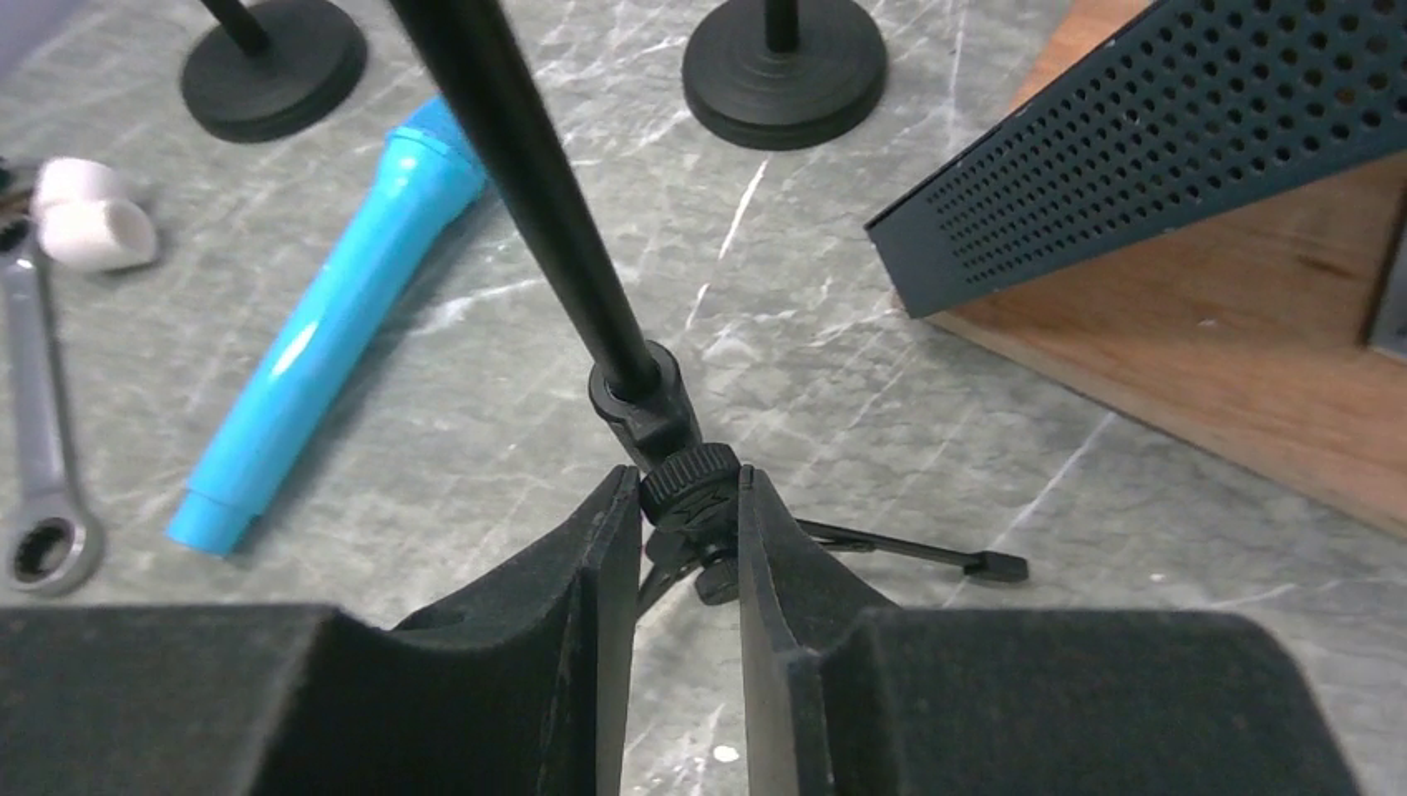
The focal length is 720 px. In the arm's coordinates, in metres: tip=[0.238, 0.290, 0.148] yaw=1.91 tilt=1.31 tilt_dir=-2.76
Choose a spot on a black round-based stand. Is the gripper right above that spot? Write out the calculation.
Black round-based stand: pixel (276, 67)
Going straight down, the gripper lands at: (688, 485)
Error right in the image ≈ -0.273 m
Error up in the image ≈ 0.304 m
Image right, in the arm's axes = (cos(yaw), sin(yaw)) = (cos(1.91), sin(1.91)) = (-0.333, 0.943)
Image up, in the arm's axes = (-sin(yaw), cos(yaw)) = (-0.943, -0.333)
Move = error right × image right + error up × image up = -0.273 × (-0.333, 0.943) + 0.304 × (-0.943, -0.333) = (-0.196, -0.359) m
Goal = tip + move = (0.238, 0.290) + (-0.196, -0.359) = (0.042, -0.069) m
Length of the move = √((-0.196)² + (-0.359)²) = 0.409 m
Lined up (within 0.02 m)? 0.409 ≥ 0.02, so no
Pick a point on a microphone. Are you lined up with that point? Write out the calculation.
Microphone: pixel (432, 178)
Going straight down, the gripper lands at: (688, 485)
Error right in the image ≈ -0.146 m
Error up in the image ≈ 0.190 m
Image right, in the arm's axes = (cos(yaw), sin(yaw)) = (cos(1.91), sin(1.91)) = (-0.333, 0.943)
Image up, in the arm's axes = (-sin(yaw), cos(yaw)) = (-0.943, -0.333)
Move = error right × image right + error up × image up = -0.146 × (-0.333, 0.943) + 0.190 × (-0.943, -0.333) = (-0.131, -0.201) m
Goal = tip + move = (0.238, 0.290) + (-0.131, -0.201) = (0.107, 0.089) m
Length of the move = √((-0.131)² + (-0.201)²) = 0.240 m
Lined up (within 0.02 m)? 0.240 ≥ 0.02, so no
